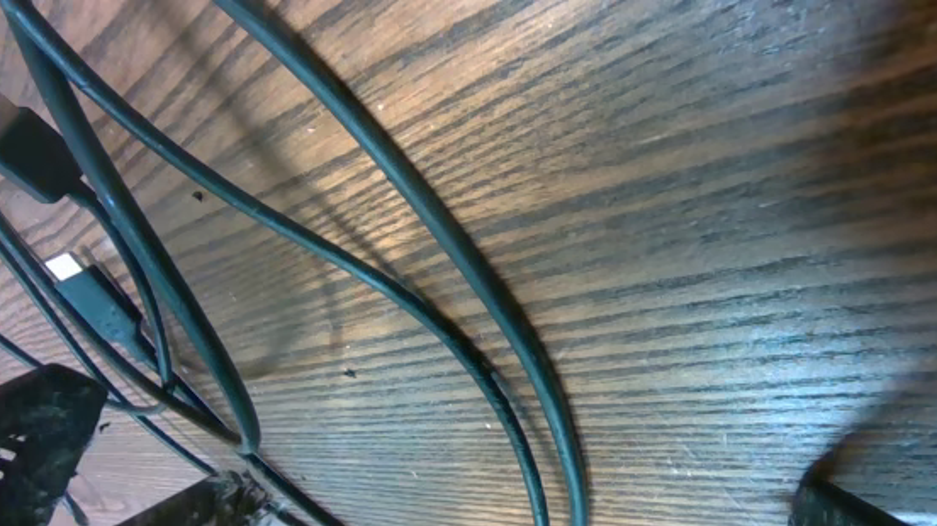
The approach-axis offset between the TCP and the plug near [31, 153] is 60 mm.
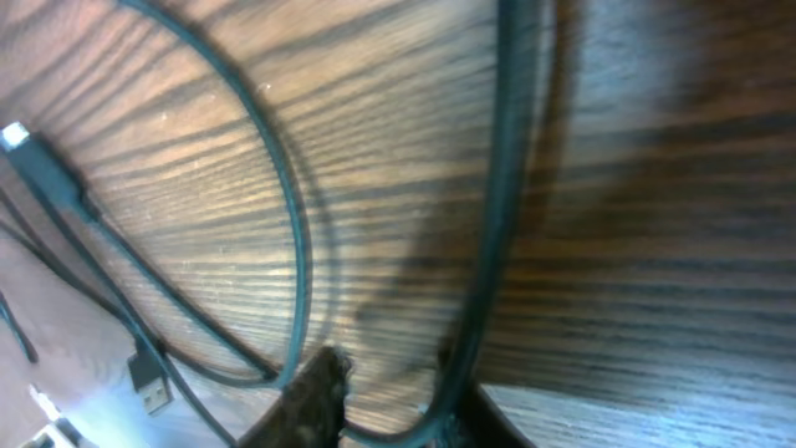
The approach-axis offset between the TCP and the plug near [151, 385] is 87 mm.
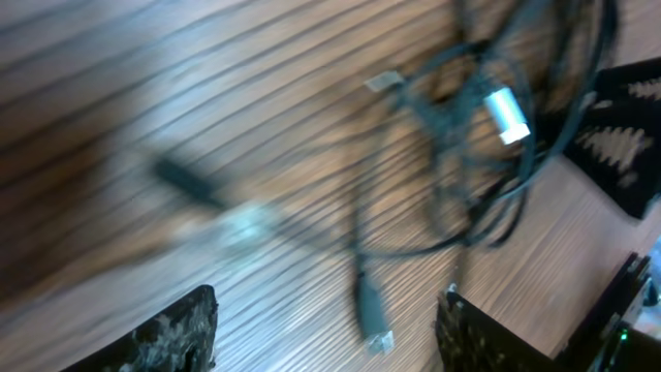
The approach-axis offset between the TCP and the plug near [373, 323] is 55 mm.
